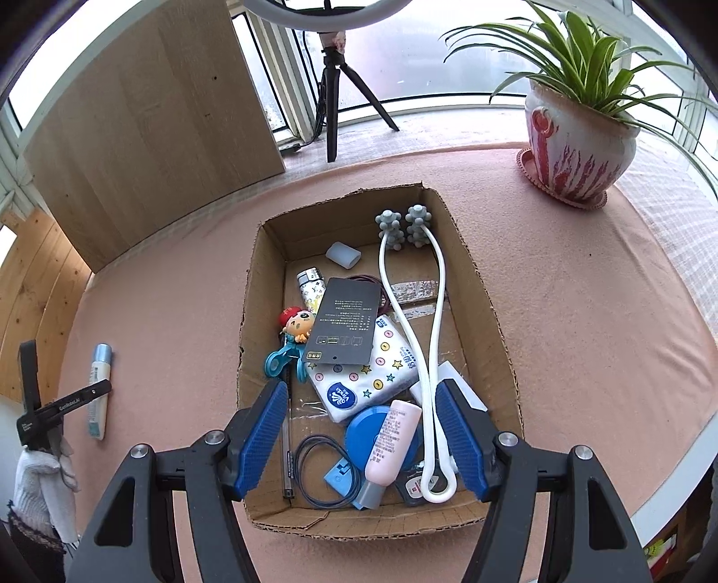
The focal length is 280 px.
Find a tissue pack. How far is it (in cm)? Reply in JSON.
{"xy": [368, 376], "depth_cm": 18.4}
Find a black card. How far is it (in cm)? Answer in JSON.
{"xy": [343, 327], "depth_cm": 20.5}
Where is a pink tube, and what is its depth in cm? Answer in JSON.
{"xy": [390, 443], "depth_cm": 14.8}
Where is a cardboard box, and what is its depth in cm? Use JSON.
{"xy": [251, 323], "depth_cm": 19.9}
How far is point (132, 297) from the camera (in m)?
0.342
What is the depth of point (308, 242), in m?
0.271
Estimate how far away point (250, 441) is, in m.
0.072
